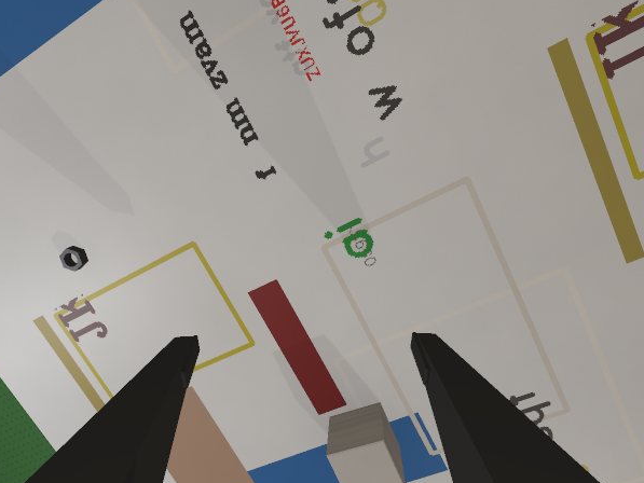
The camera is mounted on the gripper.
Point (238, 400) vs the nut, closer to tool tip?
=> point (238, 400)
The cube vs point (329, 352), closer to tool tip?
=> point (329, 352)
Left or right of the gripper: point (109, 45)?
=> left
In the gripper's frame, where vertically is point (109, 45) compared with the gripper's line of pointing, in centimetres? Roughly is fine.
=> 10 up
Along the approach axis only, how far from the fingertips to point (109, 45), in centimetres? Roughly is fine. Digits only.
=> 6
